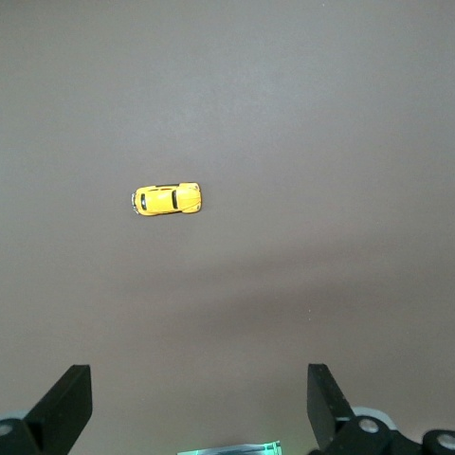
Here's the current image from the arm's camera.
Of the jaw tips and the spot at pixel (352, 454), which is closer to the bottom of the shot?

The spot at pixel (352, 454).

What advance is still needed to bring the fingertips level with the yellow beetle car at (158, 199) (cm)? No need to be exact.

41 cm.

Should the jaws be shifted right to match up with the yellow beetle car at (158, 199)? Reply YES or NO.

NO.

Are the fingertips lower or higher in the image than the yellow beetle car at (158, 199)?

Lower.

